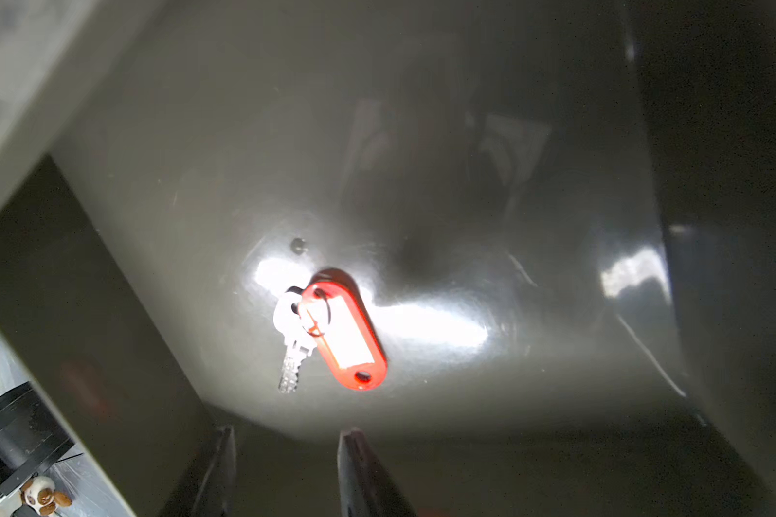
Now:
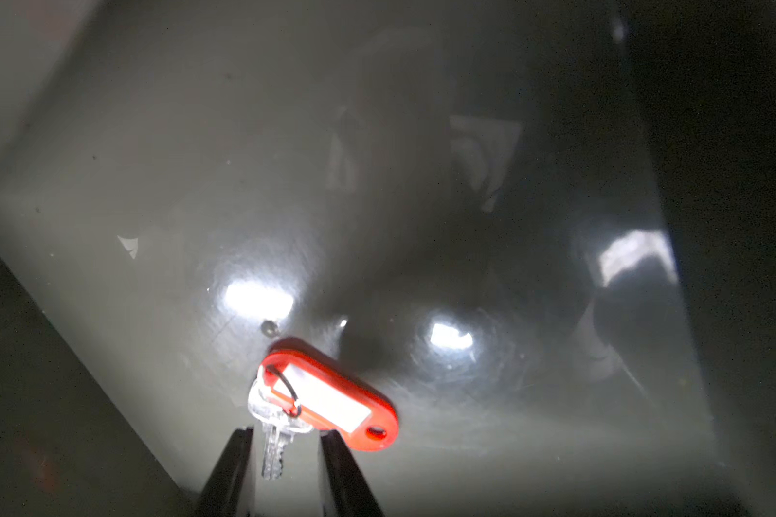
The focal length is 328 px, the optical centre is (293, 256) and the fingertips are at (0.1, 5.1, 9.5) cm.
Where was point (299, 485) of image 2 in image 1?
[311, 399]
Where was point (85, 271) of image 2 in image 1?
[139, 196]
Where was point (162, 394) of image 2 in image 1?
[197, 311]
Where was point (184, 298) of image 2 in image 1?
[225, 226]
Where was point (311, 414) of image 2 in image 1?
[325, 345]
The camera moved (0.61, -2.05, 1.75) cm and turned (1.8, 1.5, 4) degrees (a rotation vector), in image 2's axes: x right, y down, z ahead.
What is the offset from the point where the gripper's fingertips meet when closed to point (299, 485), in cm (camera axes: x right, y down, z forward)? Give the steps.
Same point in image 1: (311, 399)
Lens distortion: small
With the camera's turn undone = (311, 399) rotated by (-1.8, -1.5, -4) degrees = (313, 410)
Disparity in y = 410 − 485 = -75 px
Pixels from centre = 410 − 256 = 154 px
Depth = (focal length × move down − pixels from centre × move ahead) / disparity = (328 × (-2.05) − 154 × 1.75) / (-75) = (-672.4 − 269.5) / (-75) = -941.9 / (-75) = 12.6 cm
Right of the camera ≈ 0.3 cm
Down from the camera ≈ 8.2 cm
Offset = (right, down, depth) − fingertips = (0.3, 8.2, 12.6) − (0.1, 5.1, 9.5) = (0.2, 3.1, 3.1) cm
Between the fingers? no
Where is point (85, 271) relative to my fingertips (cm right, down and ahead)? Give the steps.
Same point in image 1: (139, 196)
Lens distortion: small, but non-square pixels can throw off triangulation
Estimated depth ≈ 11.9 cm
Right of the camera = (x − centre x) × depth / focal length = (85 − 293) × 11.9 / 328 = -7.5 cm
Down from the camera = (y − centre y) × depth / focal length = (271 − 256) × 11.9 / 328 = 0.5 cm
Offset = (right, down, depth) − fingertips = (-7.5, 0.5, 11.9) − (0.1, 5.1, 9.5) = (-7.6, -4.6, 2.4) cm
Between the fingers? no
